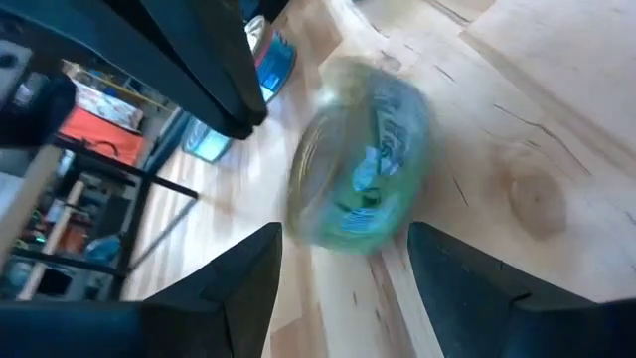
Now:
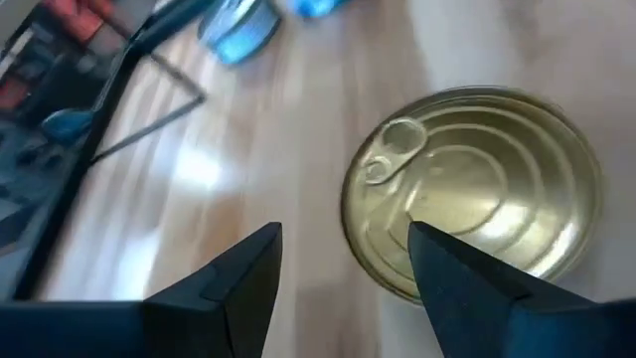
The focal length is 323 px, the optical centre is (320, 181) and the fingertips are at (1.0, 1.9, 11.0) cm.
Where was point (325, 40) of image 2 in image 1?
[272, 123]
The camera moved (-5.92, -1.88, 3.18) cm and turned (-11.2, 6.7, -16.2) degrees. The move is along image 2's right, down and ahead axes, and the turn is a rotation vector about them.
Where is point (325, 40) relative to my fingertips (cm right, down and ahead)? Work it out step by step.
Match in image 1: (272, 123)
Lens distortion: small
Without the rotation = (272, 123) rotated by (11.2, -6.7, 16.2) degrees = (258, 35)
Disparity in x = 258 - 325 = -67 px
Pixels from centre = 258 - 320 = -62 px
Depth = (focal length * move right - pixels from centre * move ahead) / disparity = (323 * (-5.92) - (-62) * 3.18) / (-67) = (-1912.16 - (-197.16)) / (-67) = -1715 / (-67) = 25.6 cm
Right of the camera = (x - centre x) * depth / focal length = (325 - 320) * 25.6 / 323 = 0.4 cm
Down from the camera = (y - centre y) * depth / focal length = (40 - 181) * 25.6 / 323 = -11.2 cm
From the fingertips = (right, down, depth) - fingertips = (0.4, -11.2, 25.6) - (1.0, 1.9, 11.0) = (-0.6, -13.1, 14.6) cm
Is that point where the fingertips would close? no
